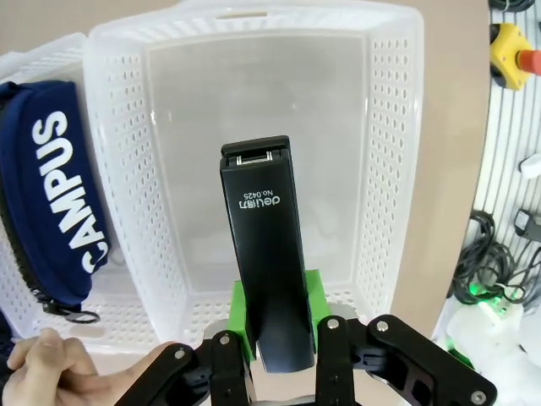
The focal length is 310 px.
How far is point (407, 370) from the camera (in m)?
0.084
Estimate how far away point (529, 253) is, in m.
0.490
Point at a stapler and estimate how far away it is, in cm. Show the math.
Pixel: (265, 253)
Opposite edges: (236, 260), (302, 252)
Size in pixels = √((302 - 236)² + (260 - 252)²) = 66 px
Actual size ≈ 2.7 cm
Distance = focal length · actual size / size in pixels = 310 · 2.7 / 66 = 12.7 cm
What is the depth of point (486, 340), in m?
0.475
